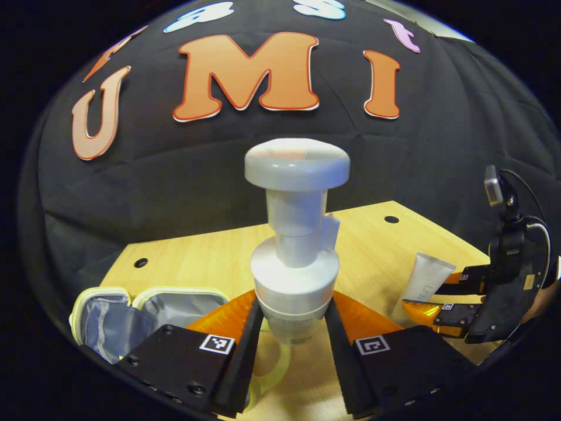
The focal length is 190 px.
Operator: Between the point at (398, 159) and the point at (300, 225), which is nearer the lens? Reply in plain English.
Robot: In the depth comparison of the point at (300, 225) and the point at (398, 159), the closer one is the point at (300, 225).
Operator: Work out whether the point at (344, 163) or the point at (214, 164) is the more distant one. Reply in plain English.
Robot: For the point at (344, 163) versus the point at (214, 164), the deeper object is the point at (214, 164).
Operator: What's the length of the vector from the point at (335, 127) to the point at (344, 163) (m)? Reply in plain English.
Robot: Measured point to point, the point at (335, 127) and the point at (344, 163) are 0.52 m apart.
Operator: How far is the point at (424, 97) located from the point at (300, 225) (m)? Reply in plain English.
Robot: Measured point to point, the point at (424, 97) and the point at (300, 225) are 0.89 m apart.
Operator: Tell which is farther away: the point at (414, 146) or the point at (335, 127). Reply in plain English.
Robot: Of the point at (414, 146) and the point at (335, 127), the camera is farther from the point at (414, 146).
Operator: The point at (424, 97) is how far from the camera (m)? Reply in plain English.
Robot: Relative to the camera, the point at (424, 97) sits at a depth of 0.45 m.
